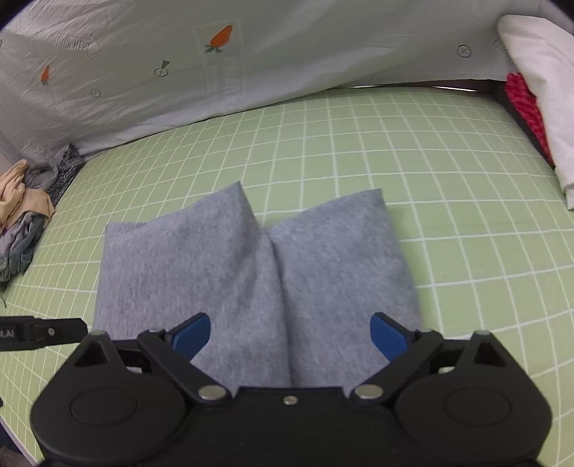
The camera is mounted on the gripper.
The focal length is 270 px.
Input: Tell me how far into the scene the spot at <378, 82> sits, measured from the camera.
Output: 413 millimetres
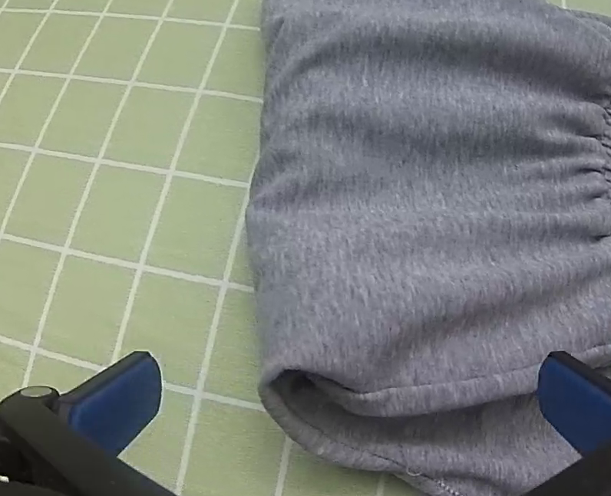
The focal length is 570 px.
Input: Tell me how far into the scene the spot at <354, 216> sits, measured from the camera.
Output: 212 millimetres
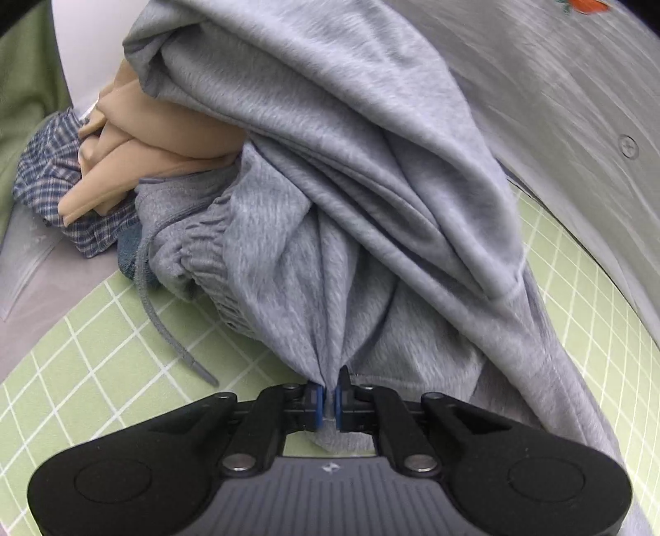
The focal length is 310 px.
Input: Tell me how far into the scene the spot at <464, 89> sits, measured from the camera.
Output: 328 millimetres
